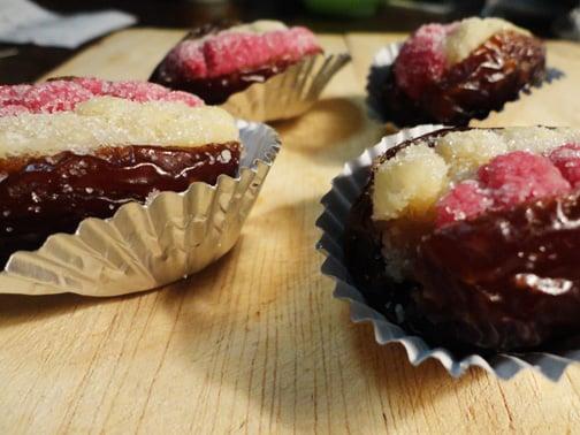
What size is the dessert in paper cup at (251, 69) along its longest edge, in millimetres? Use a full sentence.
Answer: At its longest, the dessert in paper cup at (251, 69) measures roughly 44 millimetres.
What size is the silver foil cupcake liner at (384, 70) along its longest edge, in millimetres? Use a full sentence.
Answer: At its longest, the silver foil cupcake liner at (384, 70) measures roughly 53 millimetres.
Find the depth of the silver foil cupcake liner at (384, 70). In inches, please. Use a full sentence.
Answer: From where the picture was taken, the silver foil cupcake liner at (384, 70) is about 10.6 inches away.
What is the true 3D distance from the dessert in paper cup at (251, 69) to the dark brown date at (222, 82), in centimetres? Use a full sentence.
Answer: Taking depth into account, the dessert in paper cup at (251, 69) and the dark brown date at (222, 82) are 0.8 centimetres apart.
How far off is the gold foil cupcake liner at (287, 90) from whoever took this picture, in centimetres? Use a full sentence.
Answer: Seen from the camera, the gold foil cupcake liner at (287, 90) lies at a depth of 24.7 centimetres.
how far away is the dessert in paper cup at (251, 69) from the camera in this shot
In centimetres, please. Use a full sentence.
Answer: The dessert in paper cup at (251, 69) has a depth from the camera of 24.0 centimetres.
